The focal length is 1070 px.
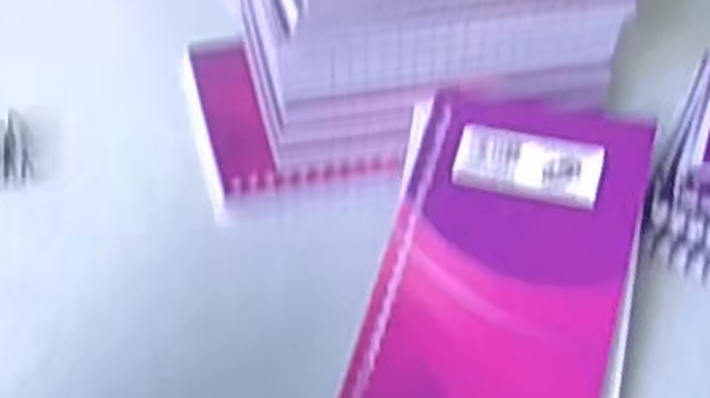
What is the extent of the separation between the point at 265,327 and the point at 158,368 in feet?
0.127

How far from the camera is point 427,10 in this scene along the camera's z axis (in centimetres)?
37.0

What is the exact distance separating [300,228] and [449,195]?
2.18 inches

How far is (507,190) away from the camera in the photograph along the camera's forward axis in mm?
378

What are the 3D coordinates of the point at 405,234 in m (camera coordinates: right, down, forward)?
(0.017, 0.012, 0.377)

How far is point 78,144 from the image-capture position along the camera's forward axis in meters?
0.408

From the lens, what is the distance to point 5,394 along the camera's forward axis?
35.2cm

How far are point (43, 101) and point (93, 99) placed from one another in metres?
0.020

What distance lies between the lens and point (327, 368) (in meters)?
0.361

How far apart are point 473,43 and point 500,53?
0.042ft

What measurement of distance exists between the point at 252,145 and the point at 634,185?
14.0 centimetres

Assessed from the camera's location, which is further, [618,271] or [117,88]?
[117,88]

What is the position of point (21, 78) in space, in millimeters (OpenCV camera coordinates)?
(-135, -48, 423)

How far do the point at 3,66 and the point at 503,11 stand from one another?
7.94 inches

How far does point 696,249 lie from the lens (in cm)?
38.5

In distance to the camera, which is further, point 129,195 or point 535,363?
point 129,195

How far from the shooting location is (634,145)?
14.63 inches

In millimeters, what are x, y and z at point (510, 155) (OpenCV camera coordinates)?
(55, -16, 383)

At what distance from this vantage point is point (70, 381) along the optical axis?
358mm

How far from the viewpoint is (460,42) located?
0.389 meters
